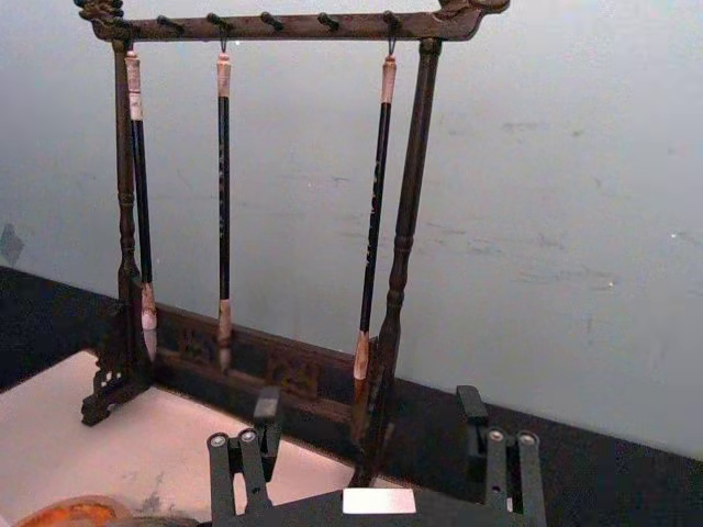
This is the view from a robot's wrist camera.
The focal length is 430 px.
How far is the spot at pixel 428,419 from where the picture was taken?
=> Close to 0.433 meters.
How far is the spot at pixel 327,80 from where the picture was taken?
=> Close to 0.447 meters.
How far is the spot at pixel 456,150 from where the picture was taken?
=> Close to 0.418 meters.
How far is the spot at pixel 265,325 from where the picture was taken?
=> Close to 0.562 meters.
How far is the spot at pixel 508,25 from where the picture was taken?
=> Close to 0.373 meters.
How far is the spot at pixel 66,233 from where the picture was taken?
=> Close to 0.675 meters.
